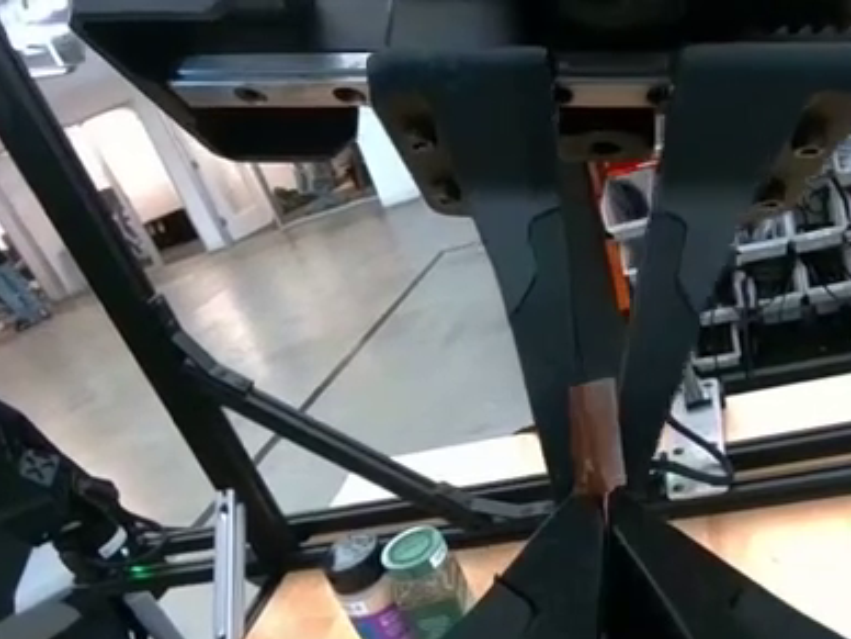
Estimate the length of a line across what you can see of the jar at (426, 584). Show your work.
Actual size ~ 5.0 cm
Edges: (395, 599), (460, 568)
Apparent size = sqrt((460 - 395)**2 + (599 - 568)**2) = 72 px
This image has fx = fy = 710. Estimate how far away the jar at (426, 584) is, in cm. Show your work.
Distance = focal length * actual size / apparent size = 710 * 5.0 / 72 = 49.3 cm
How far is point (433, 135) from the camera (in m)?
0.121
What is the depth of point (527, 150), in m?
0.115
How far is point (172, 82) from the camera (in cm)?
13.6
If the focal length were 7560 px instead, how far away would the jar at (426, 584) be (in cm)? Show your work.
Distance = focal length * actual size / apparent size = 7560 * 5.0 / 72 = 525.0 cm
